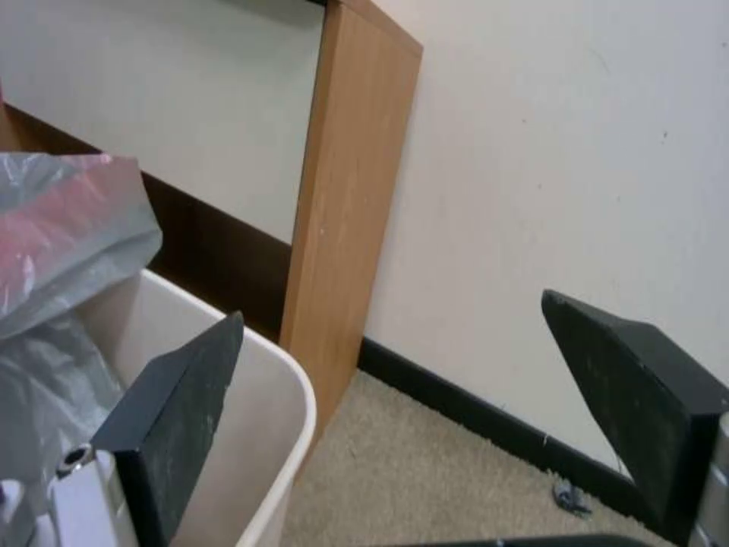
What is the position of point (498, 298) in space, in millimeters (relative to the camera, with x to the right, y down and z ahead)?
(232, 30, 637)

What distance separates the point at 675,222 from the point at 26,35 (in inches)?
32.56

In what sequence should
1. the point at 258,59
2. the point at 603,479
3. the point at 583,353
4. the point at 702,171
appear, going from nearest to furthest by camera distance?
the point at 583,353 < the point at 258,59 < the point at 702,171 < the point at 603,479

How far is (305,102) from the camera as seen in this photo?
303mm

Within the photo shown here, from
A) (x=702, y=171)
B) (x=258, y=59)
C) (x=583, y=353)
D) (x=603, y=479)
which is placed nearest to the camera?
(x=583, y=353)

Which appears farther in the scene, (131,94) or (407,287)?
(407,287)

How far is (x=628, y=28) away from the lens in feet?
1.610

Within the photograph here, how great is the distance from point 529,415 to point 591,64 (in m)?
0.446

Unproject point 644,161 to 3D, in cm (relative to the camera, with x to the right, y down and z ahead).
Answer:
(40.1, -12.2, 52.2)

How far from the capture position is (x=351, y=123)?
14.01 inches

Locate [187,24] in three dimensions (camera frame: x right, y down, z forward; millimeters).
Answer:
(-155, -165, 321)

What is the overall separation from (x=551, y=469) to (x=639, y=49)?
537 millimetres

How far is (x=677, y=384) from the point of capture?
0.076 metres

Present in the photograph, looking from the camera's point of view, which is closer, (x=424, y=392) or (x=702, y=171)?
(x=702, y=171)

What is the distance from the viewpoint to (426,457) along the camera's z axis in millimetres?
626

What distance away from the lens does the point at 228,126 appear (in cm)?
33.4

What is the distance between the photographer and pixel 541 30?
20.55 inches

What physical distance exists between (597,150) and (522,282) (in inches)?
7.29

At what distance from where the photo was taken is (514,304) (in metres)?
0.631

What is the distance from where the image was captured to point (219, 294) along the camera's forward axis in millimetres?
662

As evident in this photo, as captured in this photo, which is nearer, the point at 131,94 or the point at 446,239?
the point at 131,94

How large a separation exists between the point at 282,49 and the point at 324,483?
0.426 meters

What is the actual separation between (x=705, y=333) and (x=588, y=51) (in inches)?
14.41
